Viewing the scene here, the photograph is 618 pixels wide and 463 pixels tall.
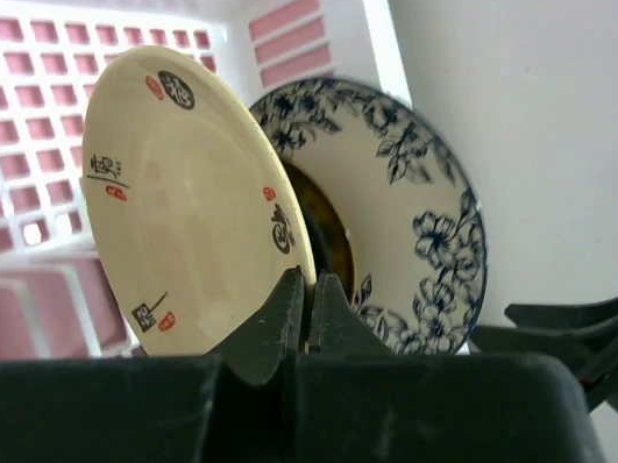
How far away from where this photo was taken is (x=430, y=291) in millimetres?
293

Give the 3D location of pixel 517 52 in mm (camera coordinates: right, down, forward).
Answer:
(286, -246, 603)

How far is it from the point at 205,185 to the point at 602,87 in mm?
584

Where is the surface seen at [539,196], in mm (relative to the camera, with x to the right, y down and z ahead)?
(338, -52, 646)

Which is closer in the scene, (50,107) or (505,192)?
(50,107)

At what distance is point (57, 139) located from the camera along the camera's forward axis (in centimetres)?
29.6

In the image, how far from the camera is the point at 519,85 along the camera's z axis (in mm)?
614

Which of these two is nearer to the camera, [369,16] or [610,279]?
[369,16]

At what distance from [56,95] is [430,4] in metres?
0.554

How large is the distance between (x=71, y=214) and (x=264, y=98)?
146mm

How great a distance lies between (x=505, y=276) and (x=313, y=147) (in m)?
0.526

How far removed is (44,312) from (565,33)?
63.6cm

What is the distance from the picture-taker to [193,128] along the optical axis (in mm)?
165

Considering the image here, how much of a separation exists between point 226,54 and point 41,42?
0.144 metres

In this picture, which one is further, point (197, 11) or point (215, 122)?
point (197, 11)

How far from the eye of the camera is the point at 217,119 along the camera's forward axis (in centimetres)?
15.3

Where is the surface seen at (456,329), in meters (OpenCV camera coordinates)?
(0.091, 0.061, 0.276)

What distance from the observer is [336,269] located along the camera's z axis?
273 millimetres

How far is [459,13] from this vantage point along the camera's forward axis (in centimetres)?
63.4

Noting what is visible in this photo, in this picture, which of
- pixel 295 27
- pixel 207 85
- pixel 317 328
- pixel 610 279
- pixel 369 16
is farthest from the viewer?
pixel 610 279

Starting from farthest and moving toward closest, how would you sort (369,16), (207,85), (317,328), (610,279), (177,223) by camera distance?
(610,279)
(369,16)
(177,223)
(207,85)
(317,328)

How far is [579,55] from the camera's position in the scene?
21.94 inches

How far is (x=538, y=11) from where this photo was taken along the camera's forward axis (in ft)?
1.869
